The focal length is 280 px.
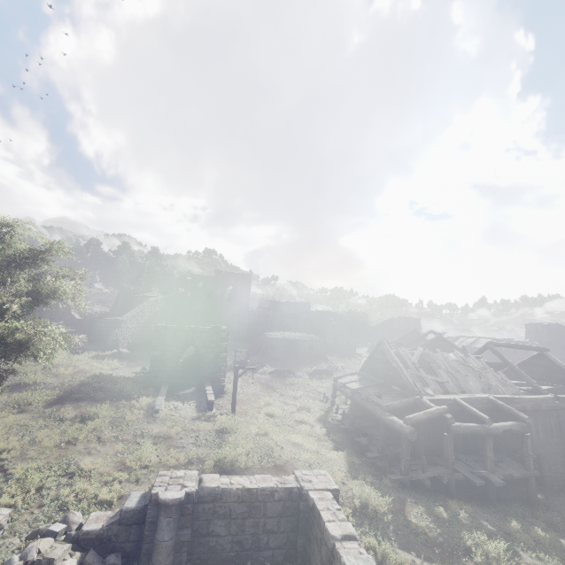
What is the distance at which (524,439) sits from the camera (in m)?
15.2

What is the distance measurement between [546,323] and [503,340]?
404 inches

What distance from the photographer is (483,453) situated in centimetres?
1494

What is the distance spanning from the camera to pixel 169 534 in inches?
321

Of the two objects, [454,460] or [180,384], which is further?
[180,384]

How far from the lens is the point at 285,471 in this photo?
13.4 m

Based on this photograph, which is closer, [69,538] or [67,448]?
[69,538]

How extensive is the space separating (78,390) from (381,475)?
19045 millimetres

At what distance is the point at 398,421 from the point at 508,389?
9651 millimetres

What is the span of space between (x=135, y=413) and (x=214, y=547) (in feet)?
32.6

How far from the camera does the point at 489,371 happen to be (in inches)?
807

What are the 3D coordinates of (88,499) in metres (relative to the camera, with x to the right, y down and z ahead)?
(-7.04, 7.90, 10.21)

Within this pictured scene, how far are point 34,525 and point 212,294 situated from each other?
36.3 meters

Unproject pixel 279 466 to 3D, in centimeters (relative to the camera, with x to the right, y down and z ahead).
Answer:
(-16, 893, 1365)

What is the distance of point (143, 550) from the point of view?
8193mm

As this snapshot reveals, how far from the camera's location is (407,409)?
1810cm

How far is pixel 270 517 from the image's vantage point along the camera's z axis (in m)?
9.19

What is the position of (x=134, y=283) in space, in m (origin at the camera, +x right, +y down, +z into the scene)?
(-26.73, 0.43, 50.94)

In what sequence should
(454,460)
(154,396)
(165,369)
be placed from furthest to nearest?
1. (165,369)
2. (154,396)
3. (454,460)

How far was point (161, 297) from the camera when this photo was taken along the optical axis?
39882mm

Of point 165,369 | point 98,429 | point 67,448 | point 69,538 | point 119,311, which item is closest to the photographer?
point 69,538

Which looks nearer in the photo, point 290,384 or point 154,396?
point 154,396

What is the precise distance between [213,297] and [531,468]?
3876cm
